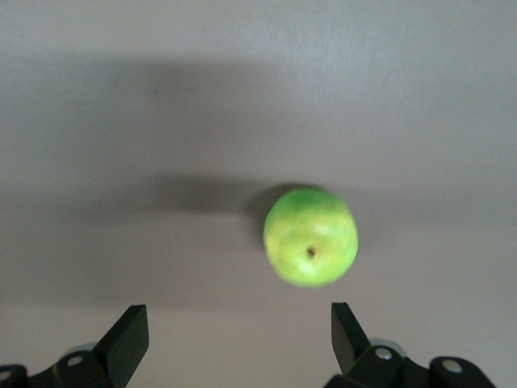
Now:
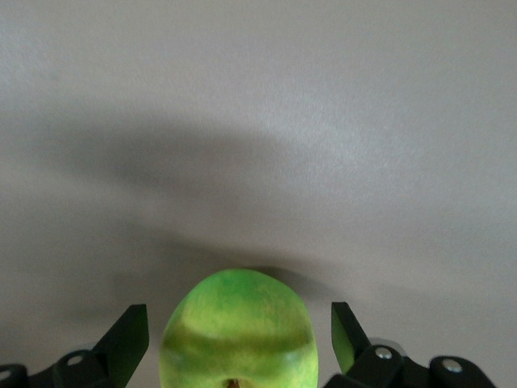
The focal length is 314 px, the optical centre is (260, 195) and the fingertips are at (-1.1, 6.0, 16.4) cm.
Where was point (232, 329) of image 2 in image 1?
[307, 218]
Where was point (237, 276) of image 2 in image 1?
[300, 192]
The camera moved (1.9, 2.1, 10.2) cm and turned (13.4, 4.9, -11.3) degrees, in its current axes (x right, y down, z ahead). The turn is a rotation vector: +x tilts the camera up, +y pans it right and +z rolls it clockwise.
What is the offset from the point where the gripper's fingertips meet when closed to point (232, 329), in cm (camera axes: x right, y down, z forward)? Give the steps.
In image 1: (307, 218)
Lens distortion: small
Without the rotation = (307, 218) rotated by (-13.4, -4.9, 11.3) degrees = (268, 300)
Shift in x = 268 − 232 = 36 px
Pixels from centre = 268 − 260 = 8 px
Depth = (focal length × move right − pixels from centre × move ahead) ÷ shift = (314 × 1.9 − 8 × 10.2) ÷ 36 = (596.6 − 81.6) ÷ 36 = 515 ÷ 36 = 14.3 cm
Right of the camera = (x − centre x) × depth ÷ focal length = (232 − 260) × 14.3 ÷ 314 = -1.3 cm
Down from the camera = (y − centre y) × depth ÷ focal length = (329 − 195) × 14.3 ÷ 314 = 6.1 cm
Offset = (right, down, depth) − fingertips = (-1.3, 6.1, 14.3) − (-1.1, 6.0, 16.4) = (-0.2, 0.1, -2.1) cm
Would closing now pinch that exact spot? yes
